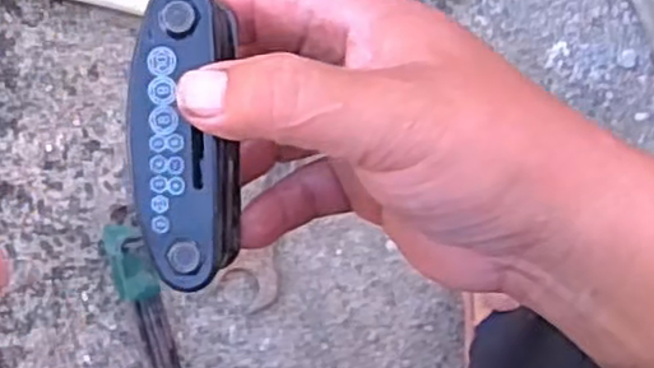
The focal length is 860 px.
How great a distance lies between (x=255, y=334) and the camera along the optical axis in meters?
0.743

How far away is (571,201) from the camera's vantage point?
0.772 feet

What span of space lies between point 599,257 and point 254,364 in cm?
53.8

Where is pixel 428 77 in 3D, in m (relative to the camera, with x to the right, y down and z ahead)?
(0.027, -0.028, 0.232)

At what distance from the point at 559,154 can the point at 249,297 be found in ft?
1.753

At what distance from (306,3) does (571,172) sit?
96mm

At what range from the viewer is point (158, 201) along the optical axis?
24.8 centimetres

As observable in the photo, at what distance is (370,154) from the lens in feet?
0.751

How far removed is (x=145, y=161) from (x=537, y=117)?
11.0 cm

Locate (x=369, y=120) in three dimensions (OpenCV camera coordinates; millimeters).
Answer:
(11, -16, 223)

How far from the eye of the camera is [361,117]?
0.733ft

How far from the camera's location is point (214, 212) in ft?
0.815

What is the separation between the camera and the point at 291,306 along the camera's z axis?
0.745 m

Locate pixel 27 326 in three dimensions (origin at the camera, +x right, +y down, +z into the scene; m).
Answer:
(-0.256, 0.122, 0.724)

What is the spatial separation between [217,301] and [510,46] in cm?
33.9

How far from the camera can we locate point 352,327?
0.744 m

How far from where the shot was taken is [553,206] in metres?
0.235
